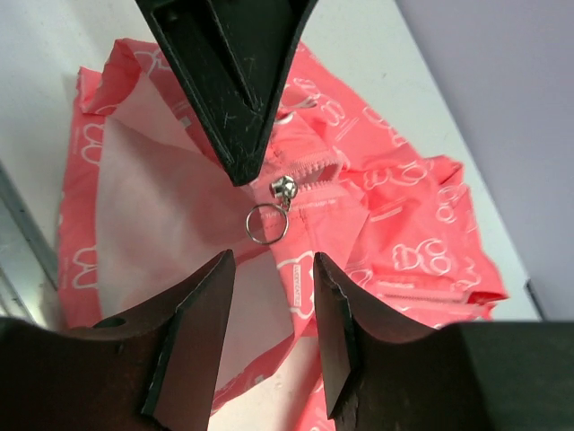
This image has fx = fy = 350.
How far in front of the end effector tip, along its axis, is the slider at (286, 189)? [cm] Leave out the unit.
3.5

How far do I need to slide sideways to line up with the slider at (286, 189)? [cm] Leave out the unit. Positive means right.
0.6

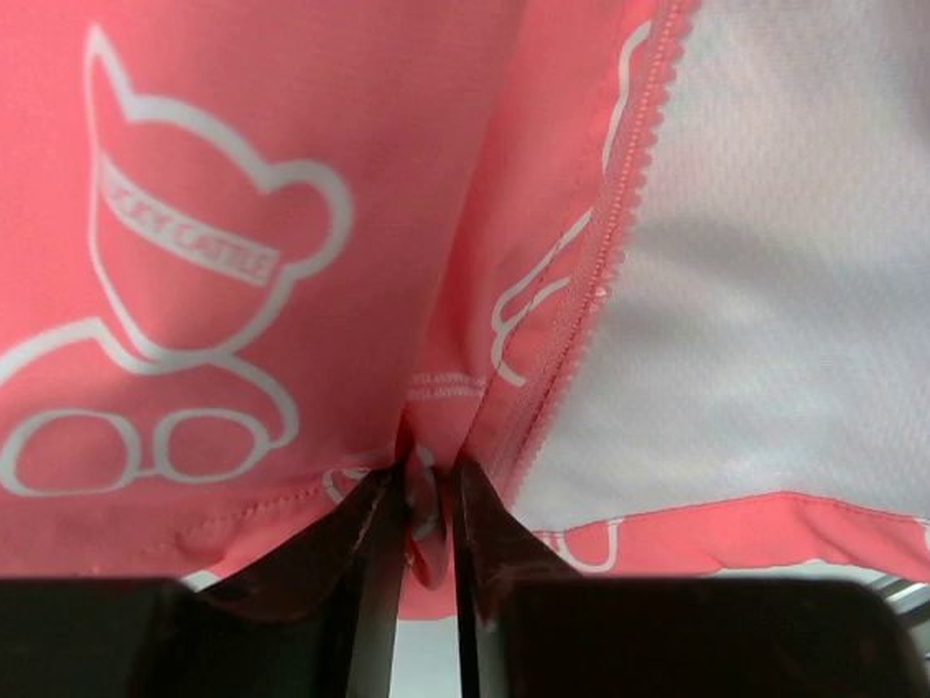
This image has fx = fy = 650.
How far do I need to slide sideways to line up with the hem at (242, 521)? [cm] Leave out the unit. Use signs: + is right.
-4.5

